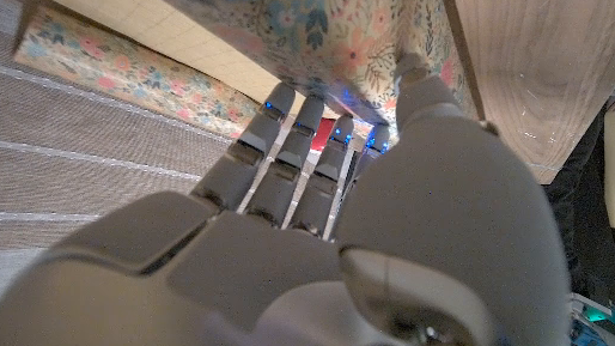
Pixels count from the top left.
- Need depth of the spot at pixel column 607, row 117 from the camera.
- Roughly 99.1 cm.
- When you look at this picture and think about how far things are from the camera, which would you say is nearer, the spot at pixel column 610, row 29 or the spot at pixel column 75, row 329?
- The closer one is the spot at pixel column 75, row 329.
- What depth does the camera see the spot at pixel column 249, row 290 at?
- It's about 6.3 cm away.
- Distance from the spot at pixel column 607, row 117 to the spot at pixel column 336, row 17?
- About 155.0 cm.
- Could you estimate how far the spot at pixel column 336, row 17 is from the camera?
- 9.2 cm.
